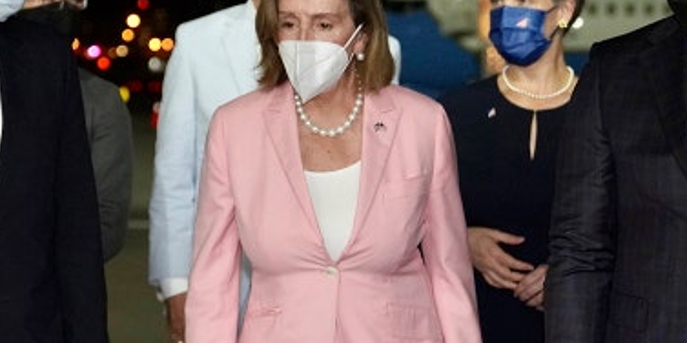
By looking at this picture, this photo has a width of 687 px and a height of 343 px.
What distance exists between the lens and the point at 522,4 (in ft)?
19.6

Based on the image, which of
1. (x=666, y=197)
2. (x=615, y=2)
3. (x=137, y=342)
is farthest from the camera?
(x=615, y=2)

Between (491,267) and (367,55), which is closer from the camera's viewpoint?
(367,55)

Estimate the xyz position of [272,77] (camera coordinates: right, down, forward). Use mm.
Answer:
(-163, -216, 4799)

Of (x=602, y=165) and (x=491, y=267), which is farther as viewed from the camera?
(x=491, y=267)

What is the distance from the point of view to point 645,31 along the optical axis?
4541 millimetres

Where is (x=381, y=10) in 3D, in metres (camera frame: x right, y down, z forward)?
(0.09, -0.37, 4.81)

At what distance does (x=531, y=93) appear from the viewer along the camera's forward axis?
5.92 m

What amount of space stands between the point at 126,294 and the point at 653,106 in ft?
34.3

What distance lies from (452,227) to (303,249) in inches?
14.9

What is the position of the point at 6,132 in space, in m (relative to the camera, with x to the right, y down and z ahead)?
(-0.72, -0.08, 4.42)

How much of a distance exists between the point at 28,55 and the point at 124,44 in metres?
66.6

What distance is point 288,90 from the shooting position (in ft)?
15.7

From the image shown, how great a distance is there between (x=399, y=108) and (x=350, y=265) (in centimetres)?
39

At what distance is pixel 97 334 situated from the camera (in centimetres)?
459

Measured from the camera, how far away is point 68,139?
4.59m

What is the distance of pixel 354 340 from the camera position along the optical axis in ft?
15.1

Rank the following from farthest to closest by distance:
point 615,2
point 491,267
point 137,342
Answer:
point 615,2 → point 137,342 → point 491,267

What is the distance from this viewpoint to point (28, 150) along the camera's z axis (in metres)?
4.45

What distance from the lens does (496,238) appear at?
5.76 m

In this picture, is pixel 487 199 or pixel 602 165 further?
pixel 487 199

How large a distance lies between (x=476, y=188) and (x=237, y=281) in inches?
51.7

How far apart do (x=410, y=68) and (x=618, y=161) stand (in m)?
6.71
